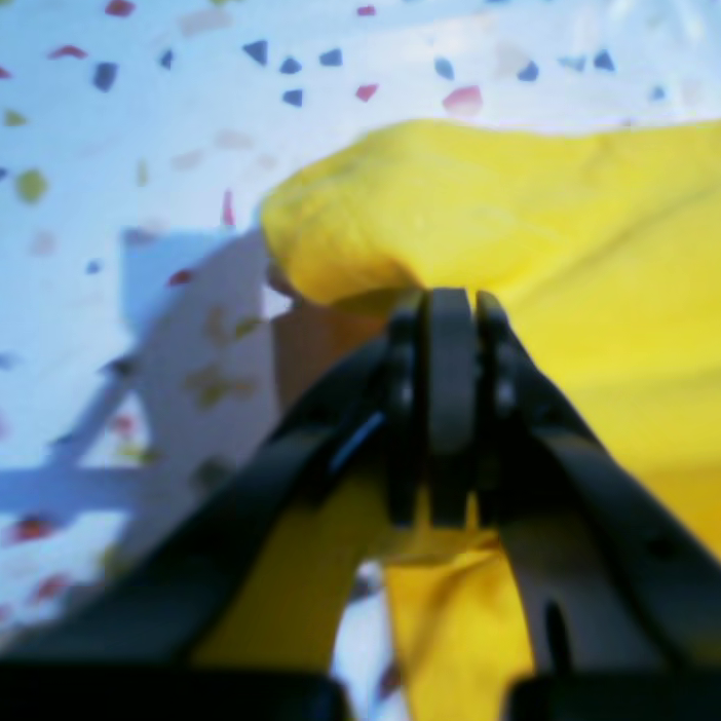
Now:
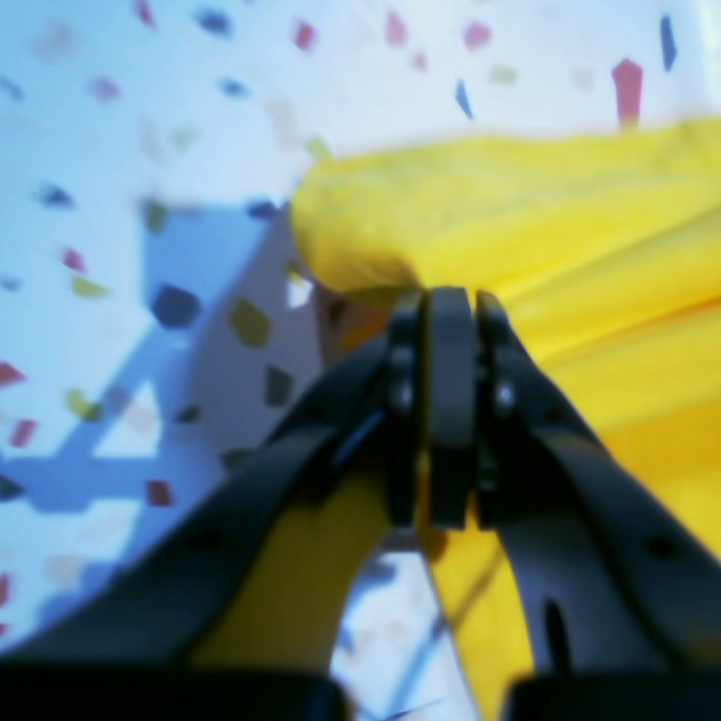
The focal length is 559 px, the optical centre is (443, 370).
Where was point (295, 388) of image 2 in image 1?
hidden
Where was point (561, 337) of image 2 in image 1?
hidden
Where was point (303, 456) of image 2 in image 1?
on the gripper
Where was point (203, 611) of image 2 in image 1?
on the gripper
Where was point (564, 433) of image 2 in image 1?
on the gripper
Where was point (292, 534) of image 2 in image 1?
on the gripper
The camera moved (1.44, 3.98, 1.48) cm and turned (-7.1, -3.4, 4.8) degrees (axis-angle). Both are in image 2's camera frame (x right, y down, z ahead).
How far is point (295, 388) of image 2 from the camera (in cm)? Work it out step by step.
Match in image 1: hidden, so can't triangulate
Depth by eye ≈ 17.3 cm
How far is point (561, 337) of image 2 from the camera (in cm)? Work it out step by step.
Match in image 1: hidden, so can't triangulate
Depth by eye ≈ 15.2 cm
